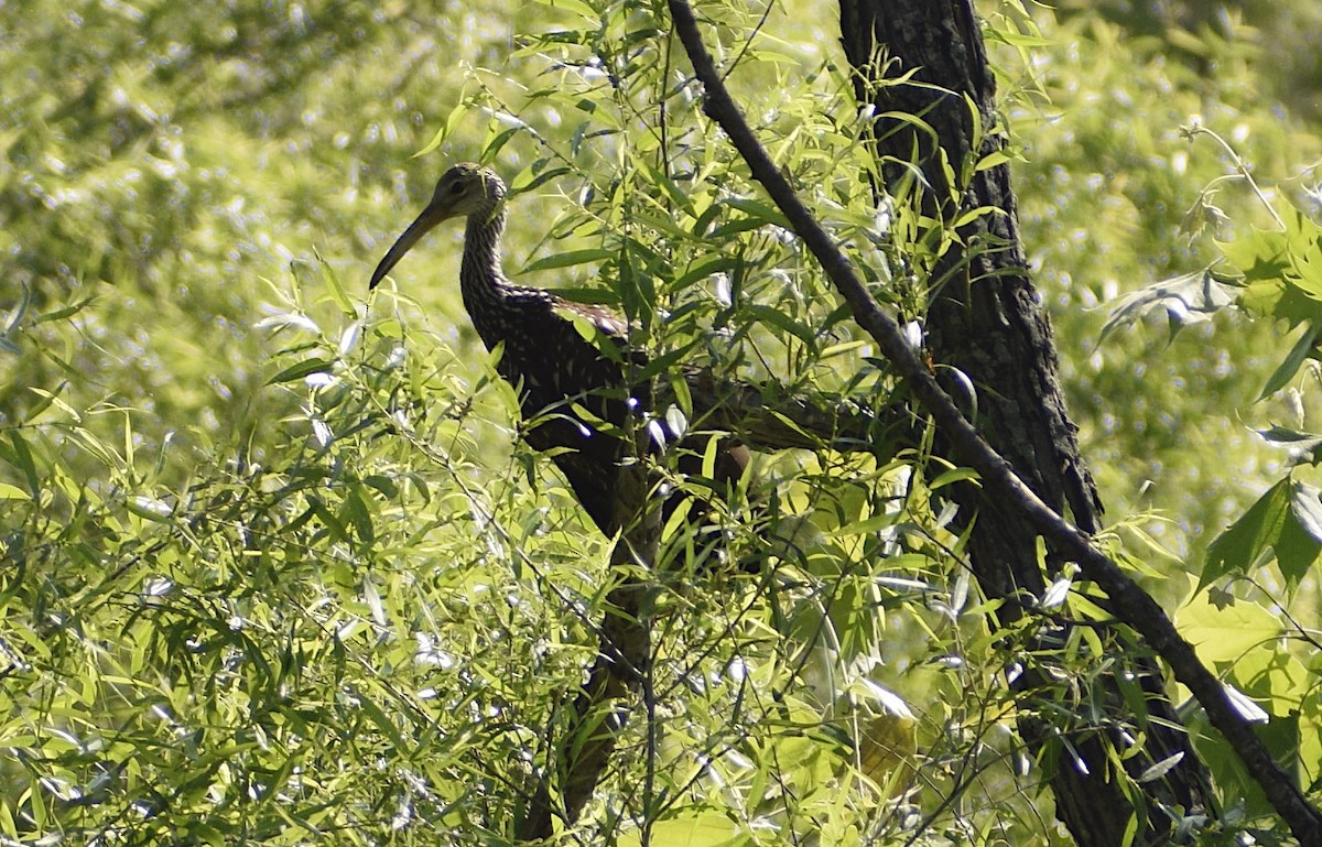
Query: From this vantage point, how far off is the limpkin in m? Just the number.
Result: 2.36
